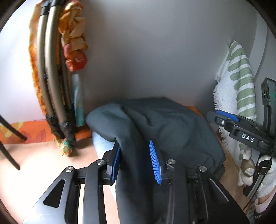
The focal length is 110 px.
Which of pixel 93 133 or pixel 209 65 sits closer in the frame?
pixel 93 133

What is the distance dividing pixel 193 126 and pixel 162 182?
0.158 m

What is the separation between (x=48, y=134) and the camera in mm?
191

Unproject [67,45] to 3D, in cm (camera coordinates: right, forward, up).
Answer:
(-10.0, 10.2, 10.0)

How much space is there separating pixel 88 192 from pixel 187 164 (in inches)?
6.18

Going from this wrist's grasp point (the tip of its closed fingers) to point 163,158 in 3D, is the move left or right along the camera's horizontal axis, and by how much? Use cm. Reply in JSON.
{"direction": "right", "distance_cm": 2.2}

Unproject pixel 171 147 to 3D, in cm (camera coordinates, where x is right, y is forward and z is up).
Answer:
(5.6, 15.8, -5.1)

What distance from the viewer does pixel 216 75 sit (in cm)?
35.7

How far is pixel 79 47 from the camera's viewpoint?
11.9 cm

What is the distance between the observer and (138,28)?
164 mm

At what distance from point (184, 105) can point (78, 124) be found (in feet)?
1.329

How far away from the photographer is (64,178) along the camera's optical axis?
0.162 ft

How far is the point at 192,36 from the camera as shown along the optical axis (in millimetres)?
205

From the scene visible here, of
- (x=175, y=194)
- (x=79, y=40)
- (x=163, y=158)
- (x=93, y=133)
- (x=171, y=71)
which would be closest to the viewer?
(x=175, y=194)

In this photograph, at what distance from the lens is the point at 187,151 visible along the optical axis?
0.157 m

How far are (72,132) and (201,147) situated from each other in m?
0.245

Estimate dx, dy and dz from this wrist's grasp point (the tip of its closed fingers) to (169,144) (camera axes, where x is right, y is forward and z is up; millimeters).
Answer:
(53, 30, -13)

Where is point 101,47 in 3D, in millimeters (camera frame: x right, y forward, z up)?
(-68, 168, 133)

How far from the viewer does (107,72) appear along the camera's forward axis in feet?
0.703

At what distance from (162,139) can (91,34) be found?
231 mm

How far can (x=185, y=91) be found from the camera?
1.185 ft

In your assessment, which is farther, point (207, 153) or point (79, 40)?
point (207, 153)

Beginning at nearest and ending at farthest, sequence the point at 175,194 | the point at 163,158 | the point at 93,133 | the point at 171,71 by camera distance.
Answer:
the point at 175,194
the point at 163,158
the point at 93,133
the point at 171,71

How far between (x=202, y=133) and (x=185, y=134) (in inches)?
1.98

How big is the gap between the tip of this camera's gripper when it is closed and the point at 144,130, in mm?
42

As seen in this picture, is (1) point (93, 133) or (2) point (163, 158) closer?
(2) point (163, 158)

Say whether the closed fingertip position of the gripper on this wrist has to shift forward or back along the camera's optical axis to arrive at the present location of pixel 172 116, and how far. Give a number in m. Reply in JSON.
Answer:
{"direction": "forward", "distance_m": 0.067}
